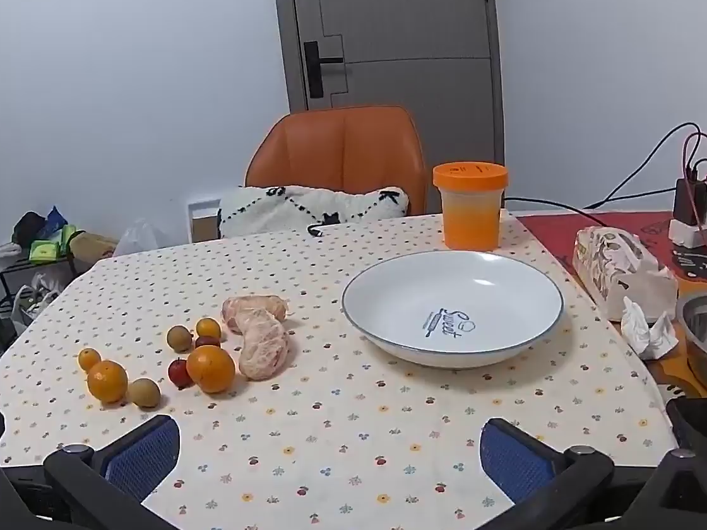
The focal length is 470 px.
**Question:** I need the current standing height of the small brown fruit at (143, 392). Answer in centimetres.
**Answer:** 2.1 cm

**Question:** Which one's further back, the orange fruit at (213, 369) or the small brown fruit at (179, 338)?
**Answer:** The small brown fruit

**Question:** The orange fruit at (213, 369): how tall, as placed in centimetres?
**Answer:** 3.7 cm

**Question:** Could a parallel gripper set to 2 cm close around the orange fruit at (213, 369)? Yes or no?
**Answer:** No

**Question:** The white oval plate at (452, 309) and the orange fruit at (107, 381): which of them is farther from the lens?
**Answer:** The white oval plate

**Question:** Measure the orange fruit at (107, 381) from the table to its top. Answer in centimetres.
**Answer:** 3.3 cm

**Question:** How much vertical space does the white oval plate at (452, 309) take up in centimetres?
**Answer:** 3.9 cm

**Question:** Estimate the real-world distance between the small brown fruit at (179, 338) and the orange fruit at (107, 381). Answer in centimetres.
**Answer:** 9.3 cm

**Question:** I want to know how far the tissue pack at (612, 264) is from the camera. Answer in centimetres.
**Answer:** 40.6 cm

